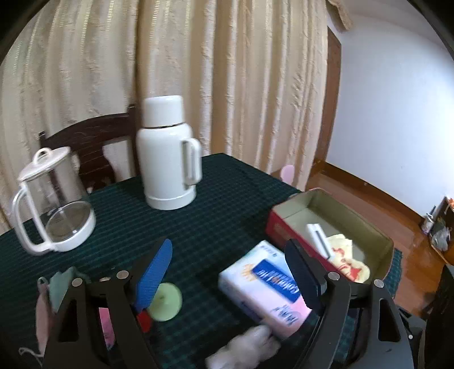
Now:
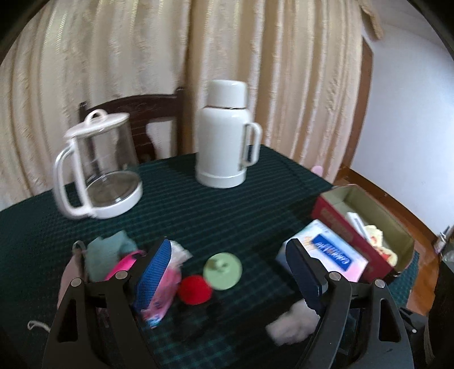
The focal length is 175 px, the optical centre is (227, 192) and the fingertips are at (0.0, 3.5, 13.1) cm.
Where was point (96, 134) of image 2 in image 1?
[43, 173]
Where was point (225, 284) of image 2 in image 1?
[165, 315]
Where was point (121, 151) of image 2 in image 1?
[70, 183]
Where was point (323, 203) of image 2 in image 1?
[275, 218]
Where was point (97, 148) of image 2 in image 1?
[49, 185]
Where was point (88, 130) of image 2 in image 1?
[34, 173]
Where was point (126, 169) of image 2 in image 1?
[79, 199]
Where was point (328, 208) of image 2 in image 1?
[281, 223]
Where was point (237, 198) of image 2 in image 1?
[185, 220]
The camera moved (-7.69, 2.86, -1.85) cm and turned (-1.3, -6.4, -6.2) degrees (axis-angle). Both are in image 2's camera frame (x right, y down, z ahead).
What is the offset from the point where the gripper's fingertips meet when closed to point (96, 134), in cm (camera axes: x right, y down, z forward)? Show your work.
Match in image 1: (43, 173)
Lens distortion: large, but it mostly cancels out here
With the camera's turn undone = (43, 173) rotated by (1.3, 6.4, 6.2) degrees = (82, 154)
Shift in y = 154 - 134 = 20 px
Pixels from centre = 154 - 192 = -38 px
Depth = (focal length * move down - pixels from centre * move ahead) / shift = (175 * 2.86 - (-38) * (-1.85)) / 20 = (500.5 - 70.3) / 20 = 430.2 / 20 = 21.5 cm
Right of the camera ~ -21.3 cm
Down from the camera ~ -9.5 cm
Offset = (right, down, depth) - fingertips = (-21.3, -9.5, 21.5) - (0.0, 3.5, 13.1) = (-21.3, -13.0, 8.4) cm
Between the fingers? no
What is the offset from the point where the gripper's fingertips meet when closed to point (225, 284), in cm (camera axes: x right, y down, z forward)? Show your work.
Match in image 1: (165, 315)
Lens distortion: too large to triangulate
Depth by eye ~ 21.6 cm
Right of the camera ~ -0.3 cm
Down from the camera ~ 12.5 cm
Offset = (right, down, depth) - fingertips = (-0.3, 12.5, 21.6) - (0.0, 3.5, 13.1) = (-0.3, 9.0, 8.5) cm
Between the fingers? no
